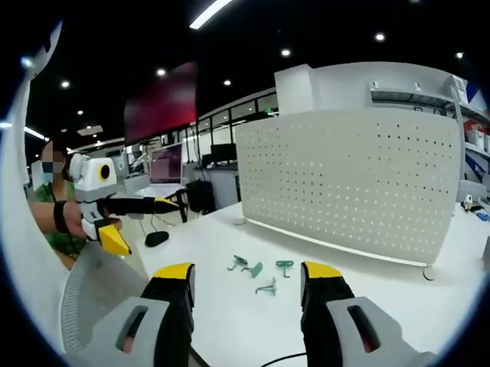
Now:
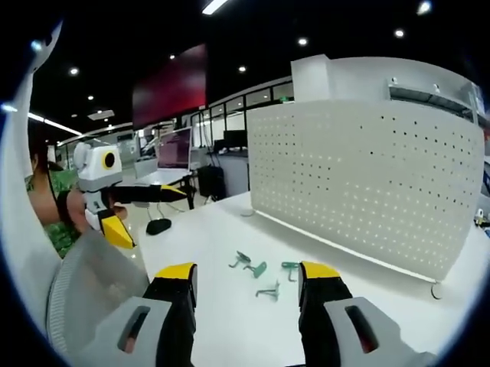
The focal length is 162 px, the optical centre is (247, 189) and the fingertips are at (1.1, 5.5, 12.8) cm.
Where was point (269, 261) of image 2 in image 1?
[265, 262]
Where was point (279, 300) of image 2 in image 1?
[277, 294]
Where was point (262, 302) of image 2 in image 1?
[260, 298]
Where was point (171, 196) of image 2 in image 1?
[166, 207]
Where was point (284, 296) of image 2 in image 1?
[281, 291]
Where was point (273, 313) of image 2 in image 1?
[271, 307]
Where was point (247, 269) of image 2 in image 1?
[245, 271]
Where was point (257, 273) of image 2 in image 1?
[254, 273]
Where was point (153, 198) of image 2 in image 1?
[147, 210]
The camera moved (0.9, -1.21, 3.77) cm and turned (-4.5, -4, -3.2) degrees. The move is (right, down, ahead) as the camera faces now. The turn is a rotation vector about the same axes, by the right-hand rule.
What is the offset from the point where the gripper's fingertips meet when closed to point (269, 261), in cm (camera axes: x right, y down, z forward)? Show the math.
In image 1: (265, 262)
Lens distortion: small
With the camera's turn undone = (265, 262) rotated by (4.5, 4, 3.2) degrees = (272, 249)
Disparity in y = 249 - 261 = -12 px
Pixels from centre = 249 - 189 = 60 px
Depth = (focal length * move down - pixels from centre * move ahead) / disparity = (162 * (-1.21) - 60 * 3.77) / (-12) = (-196.02 - 226.2) / (-12) = -422.22 / (-12) = 35.2 cm
Right of the camera: about 5.2 cm
Down from the camera: about 17.2 cm
Offset = (right, down, depth) - fingertips = (5.2, 17.2, 35.2) - (1.1, 5.5, 12.8) = (4.1, 11.7, 22.4) cm
Is that point where the fingertips would close? no
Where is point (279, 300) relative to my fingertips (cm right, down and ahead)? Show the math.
In image 1: (277, 294)
Lens distortion: too large to triangulate
Depth by eye: about 24.7 cm
Right of the camera: about 6.0 cm
Down from the camera: about 20.8 cm
Offset = (right, down, depth) - fingertips = (6.0, 20.8, 24.7) - (1.1, 5.5, 12.8) = (4.9, 15.3, 11.9) cm
Is that point where the fingertips would close? no
